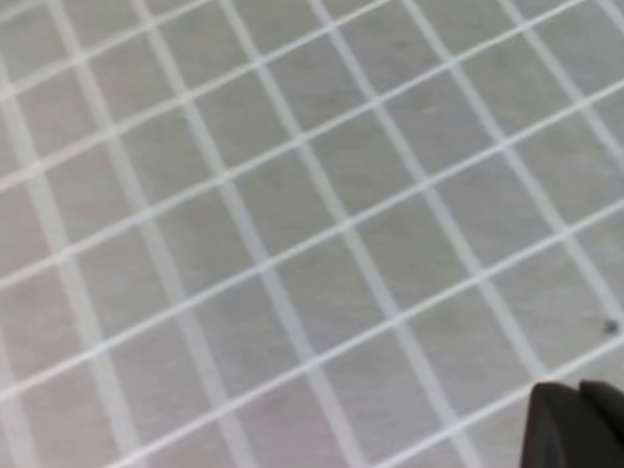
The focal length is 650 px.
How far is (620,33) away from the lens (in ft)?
0.93

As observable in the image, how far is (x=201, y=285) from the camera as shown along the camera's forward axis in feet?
0.84

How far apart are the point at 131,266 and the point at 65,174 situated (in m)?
0.05

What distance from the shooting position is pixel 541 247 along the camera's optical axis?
257mm

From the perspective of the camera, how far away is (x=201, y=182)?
270mm

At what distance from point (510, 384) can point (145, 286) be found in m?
0.14

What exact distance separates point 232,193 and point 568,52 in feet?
0.51

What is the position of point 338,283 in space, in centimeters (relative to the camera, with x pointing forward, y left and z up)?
(25.5, -1.0, -2.0)

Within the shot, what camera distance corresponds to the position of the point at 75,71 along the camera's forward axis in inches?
11.38

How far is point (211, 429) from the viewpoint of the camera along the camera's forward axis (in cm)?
24.5

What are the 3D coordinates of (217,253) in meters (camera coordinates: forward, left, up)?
(0.260, 0.038, -0.008)

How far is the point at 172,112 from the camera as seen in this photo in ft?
0.92

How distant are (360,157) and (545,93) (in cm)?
8.2

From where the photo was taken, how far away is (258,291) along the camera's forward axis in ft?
0.84

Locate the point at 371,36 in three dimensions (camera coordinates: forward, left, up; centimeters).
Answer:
(28.8, -2.6, 8.6)

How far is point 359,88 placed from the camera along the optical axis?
28.0 cm

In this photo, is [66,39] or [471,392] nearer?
[471,392]

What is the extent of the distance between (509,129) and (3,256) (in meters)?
0.21

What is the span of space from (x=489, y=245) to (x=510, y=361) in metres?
0.05
